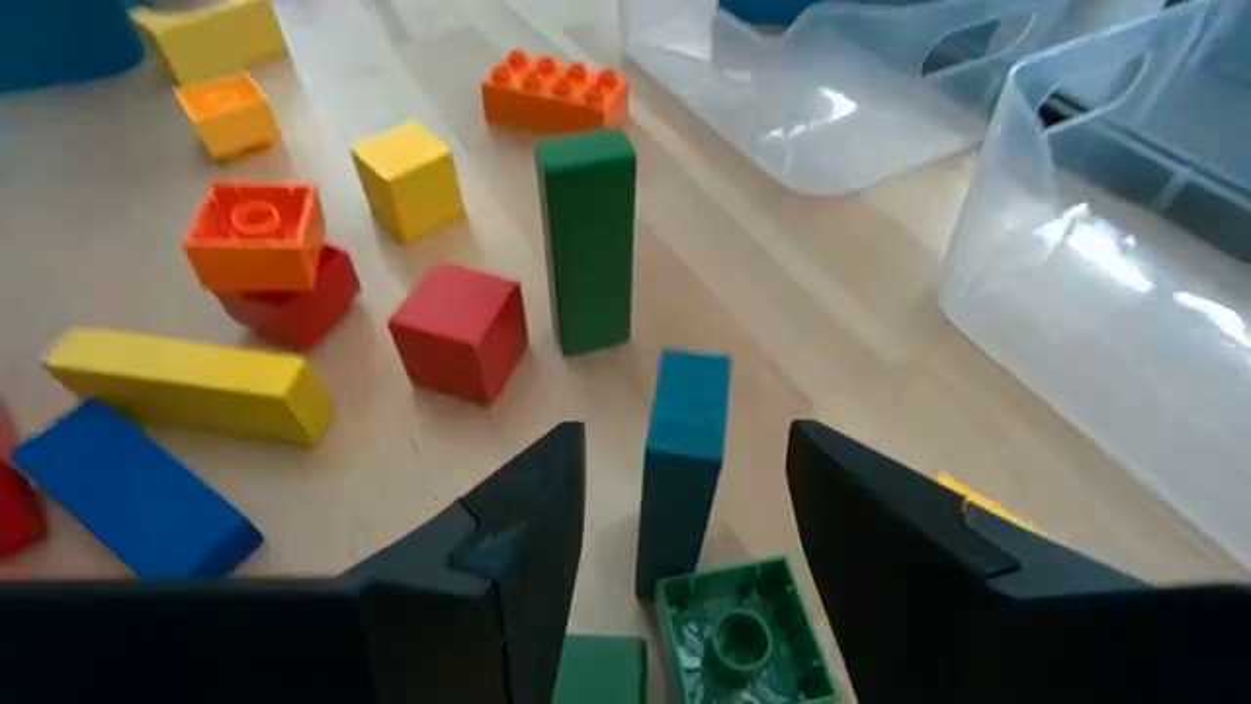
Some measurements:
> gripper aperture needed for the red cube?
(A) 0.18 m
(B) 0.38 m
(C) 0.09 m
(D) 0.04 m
(D) 0.04 m
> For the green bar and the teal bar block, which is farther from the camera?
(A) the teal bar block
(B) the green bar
(B) the green bar
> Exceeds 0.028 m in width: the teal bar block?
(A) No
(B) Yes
(A) No
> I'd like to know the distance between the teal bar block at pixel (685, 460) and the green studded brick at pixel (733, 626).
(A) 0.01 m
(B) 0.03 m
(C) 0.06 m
(C) 0.06 m
